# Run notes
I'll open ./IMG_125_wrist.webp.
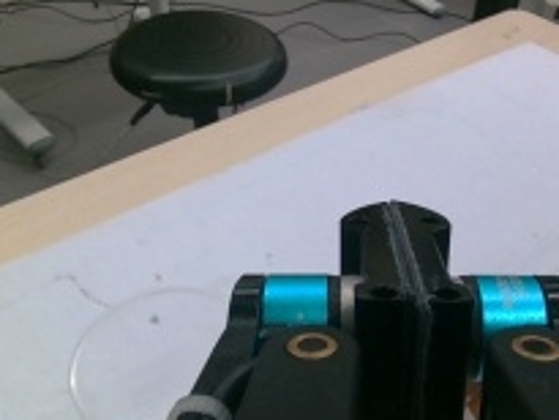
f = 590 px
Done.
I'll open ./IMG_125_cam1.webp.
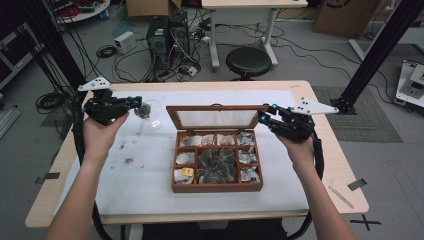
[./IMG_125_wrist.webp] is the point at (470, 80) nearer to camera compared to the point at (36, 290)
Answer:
no
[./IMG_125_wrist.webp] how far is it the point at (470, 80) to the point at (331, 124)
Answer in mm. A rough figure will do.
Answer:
about 165 millimetres
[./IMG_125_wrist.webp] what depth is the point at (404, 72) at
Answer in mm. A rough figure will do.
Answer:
about 591 millimetres
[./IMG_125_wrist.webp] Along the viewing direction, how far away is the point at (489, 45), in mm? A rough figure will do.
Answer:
about 662 millimetres
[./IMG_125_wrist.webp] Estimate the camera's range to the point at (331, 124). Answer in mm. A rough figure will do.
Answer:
about 505 millimetres
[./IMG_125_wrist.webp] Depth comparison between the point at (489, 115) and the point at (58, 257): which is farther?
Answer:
the point at (489, 115)
